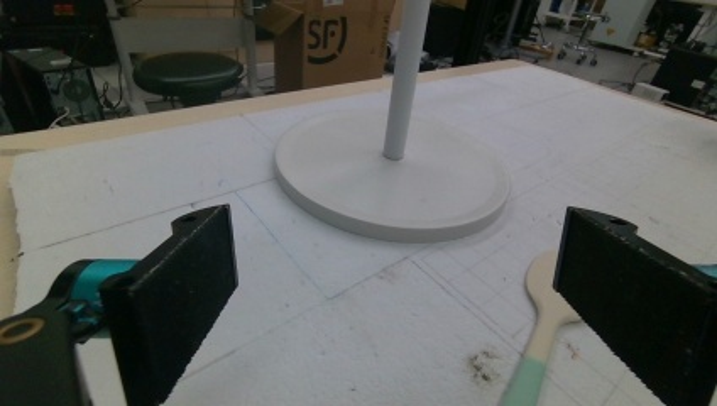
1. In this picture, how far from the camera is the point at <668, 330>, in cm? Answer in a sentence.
The camera is separated from the point at <668, 330> by 6.6 cm.
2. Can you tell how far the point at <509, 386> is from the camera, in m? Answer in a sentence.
The point at <509, 386> is at a depth of 0.173 m.
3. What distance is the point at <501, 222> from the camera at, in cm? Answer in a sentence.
The camera is separated from the point at <501, 222> by 28.6 cm.
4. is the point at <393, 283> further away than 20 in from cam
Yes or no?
No.
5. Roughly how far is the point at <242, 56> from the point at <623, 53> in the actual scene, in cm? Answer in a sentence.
The straight-line distance between the point at <242, 56> and the point at <623, 53> is 422.0 cm.
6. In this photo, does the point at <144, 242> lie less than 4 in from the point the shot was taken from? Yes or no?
No.
